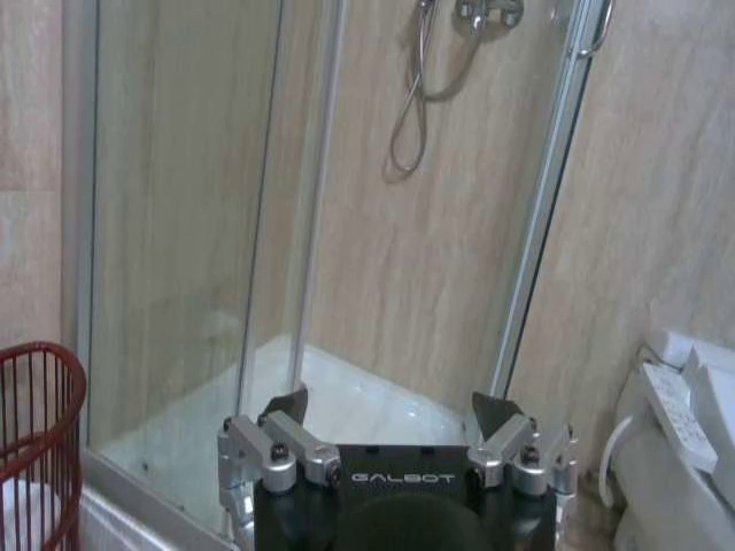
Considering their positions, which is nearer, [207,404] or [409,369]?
[207,404]

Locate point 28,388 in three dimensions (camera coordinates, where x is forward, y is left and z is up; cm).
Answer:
(67.0, 61.4, -14.9)

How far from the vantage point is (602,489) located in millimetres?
1057

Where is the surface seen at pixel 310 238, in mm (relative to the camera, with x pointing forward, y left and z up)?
(655, 107, 52)

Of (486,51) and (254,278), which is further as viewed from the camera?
(486,51)

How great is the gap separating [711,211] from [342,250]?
1.149 m

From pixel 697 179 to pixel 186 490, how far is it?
57.65 inches

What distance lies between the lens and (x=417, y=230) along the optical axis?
4.339 ft

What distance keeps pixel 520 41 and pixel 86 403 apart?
1.346 m

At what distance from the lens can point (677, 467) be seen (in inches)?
33.32

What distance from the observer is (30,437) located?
26.53 inches

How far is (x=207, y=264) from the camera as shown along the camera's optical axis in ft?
2.197

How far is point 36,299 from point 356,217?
916mm

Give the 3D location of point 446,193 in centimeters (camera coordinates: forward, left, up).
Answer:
(128.3, -25.4, 21.7)

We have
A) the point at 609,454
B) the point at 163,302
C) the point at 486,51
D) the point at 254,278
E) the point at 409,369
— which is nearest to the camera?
the point at 254,278

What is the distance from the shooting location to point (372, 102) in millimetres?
1319

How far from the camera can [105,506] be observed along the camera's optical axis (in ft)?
2.440

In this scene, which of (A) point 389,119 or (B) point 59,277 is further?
(A) point 389,119

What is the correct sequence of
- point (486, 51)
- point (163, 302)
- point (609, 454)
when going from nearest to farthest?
point (163, 302) → point (609, 454) → point (486, 51)

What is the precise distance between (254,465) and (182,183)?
62.8 cm

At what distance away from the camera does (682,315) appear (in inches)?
44.91

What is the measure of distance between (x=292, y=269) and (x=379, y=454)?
51.3 centimetres

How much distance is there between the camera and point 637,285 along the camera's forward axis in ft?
3.822
